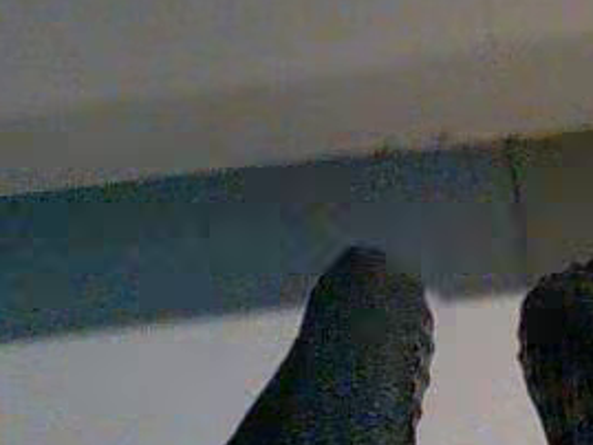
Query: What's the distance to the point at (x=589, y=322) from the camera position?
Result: 8.1 cm, roughly.
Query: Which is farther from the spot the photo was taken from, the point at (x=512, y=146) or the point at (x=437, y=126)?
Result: The point at (x=512, y=146) is further away.
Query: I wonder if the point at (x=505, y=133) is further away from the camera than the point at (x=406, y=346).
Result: yes
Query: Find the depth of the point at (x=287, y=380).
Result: 7.4 cm, roughly.
